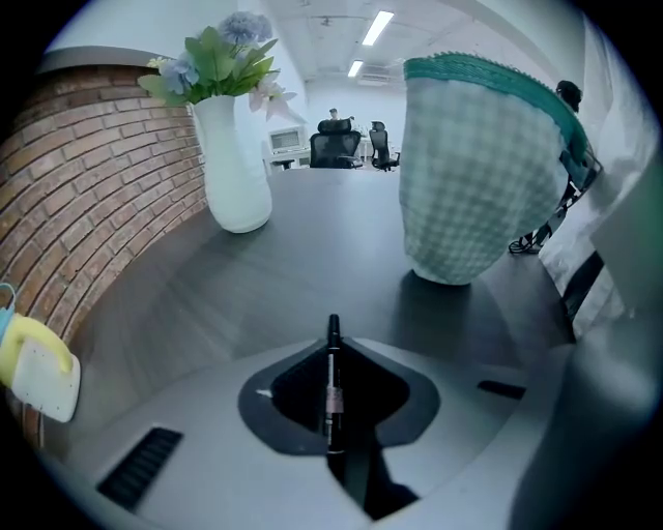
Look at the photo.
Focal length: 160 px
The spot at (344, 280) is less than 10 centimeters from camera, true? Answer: No
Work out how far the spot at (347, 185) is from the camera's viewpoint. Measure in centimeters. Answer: Approximately 38.6 centimeters.
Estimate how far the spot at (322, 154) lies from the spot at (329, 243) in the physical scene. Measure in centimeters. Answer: Close to 157.5 centimeters.
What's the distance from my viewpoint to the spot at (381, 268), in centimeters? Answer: Depth: 16.8 centimeters.
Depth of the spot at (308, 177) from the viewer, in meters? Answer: Somewhere near 0.477 meters.
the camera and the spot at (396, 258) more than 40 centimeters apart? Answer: No
